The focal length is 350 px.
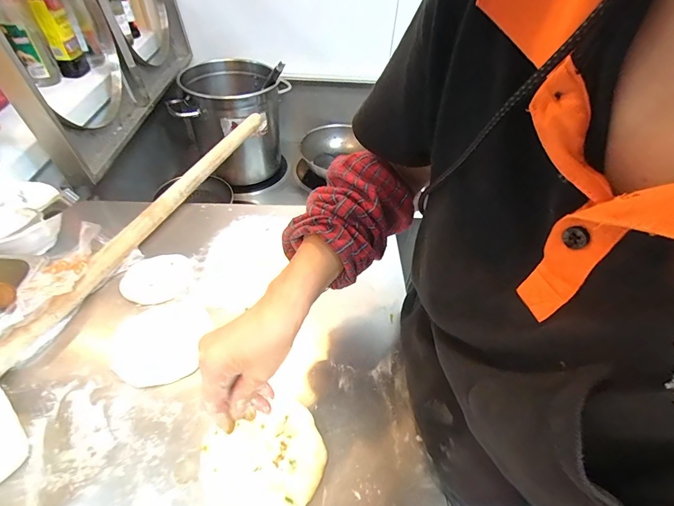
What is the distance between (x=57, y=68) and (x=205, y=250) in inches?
27.02

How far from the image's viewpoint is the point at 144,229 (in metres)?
0.604

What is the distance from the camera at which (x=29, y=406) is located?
0.419 m

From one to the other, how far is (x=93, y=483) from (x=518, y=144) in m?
0.498

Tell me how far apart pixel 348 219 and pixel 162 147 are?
110.5cm

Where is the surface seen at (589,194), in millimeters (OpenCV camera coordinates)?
(116, -27, 162)

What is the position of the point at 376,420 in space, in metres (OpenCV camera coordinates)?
(0.048, 0.203, 0.430)

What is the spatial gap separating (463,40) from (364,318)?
0.387 m

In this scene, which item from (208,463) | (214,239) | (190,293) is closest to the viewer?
(208,463)

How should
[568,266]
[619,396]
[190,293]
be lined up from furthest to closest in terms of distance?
[190,293] > [568,266] > [619,396]

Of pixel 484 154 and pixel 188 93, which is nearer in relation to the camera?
pixel 484 154

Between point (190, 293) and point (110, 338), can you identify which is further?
point (190, 293)

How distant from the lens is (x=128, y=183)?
126.7cm

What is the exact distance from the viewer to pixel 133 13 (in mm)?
1078

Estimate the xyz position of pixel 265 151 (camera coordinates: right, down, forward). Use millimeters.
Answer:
(-256, -365, 1266)

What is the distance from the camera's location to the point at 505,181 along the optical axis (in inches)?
8.25

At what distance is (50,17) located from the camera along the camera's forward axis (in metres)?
0.787

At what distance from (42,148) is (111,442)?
1.897ft

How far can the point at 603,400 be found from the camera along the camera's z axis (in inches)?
5.87

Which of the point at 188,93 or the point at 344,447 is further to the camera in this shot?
the point at 188,93

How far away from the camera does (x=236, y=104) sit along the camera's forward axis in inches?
40.89

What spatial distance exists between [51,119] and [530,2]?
29.75 inches

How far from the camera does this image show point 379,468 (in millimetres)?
395
